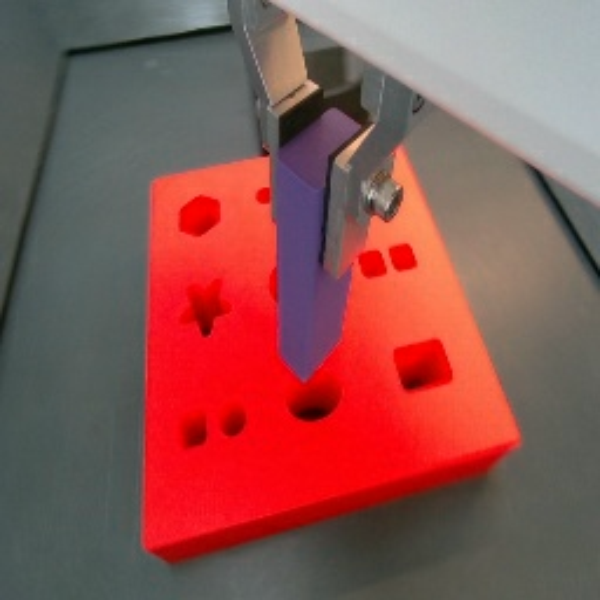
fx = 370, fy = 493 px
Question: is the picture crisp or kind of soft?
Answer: it's kind of soft and a bit grainy, without much fine detail.

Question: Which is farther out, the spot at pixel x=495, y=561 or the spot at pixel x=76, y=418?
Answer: The spot at pixel x=76, y=418.

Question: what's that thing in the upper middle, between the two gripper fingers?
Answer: it's a long purple peg with angled sides.

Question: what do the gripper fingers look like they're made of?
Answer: silvery metal

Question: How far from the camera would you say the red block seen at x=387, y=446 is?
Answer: Approximately 22.3 centimetres.

